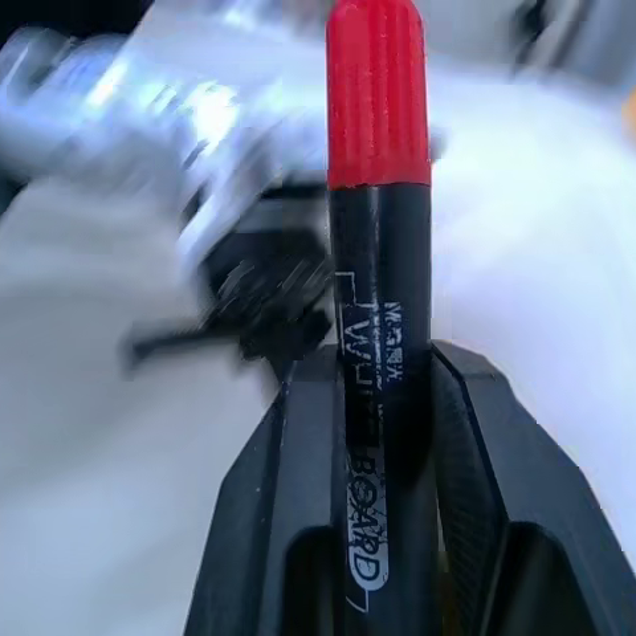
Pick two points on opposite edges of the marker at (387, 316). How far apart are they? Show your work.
Actual size ≈ 1.6 cm
Edges: (337, 318), (429, 316)
Size in pixels = √((429 - 337)² + (318 - 316)²) = 92 px
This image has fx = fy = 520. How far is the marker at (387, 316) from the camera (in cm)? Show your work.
Distance from the camera = focal length · actual size / size in pixels = 520 · 1.6 / 92 = 9.0 cm
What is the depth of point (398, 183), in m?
0.088
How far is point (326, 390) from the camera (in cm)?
7.9
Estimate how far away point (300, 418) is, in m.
0.072
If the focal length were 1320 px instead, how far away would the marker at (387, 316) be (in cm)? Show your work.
Distance from the camera = focal length · actual size / size in pixels = 1320 · 1.6 / 92 = 23.0 cm
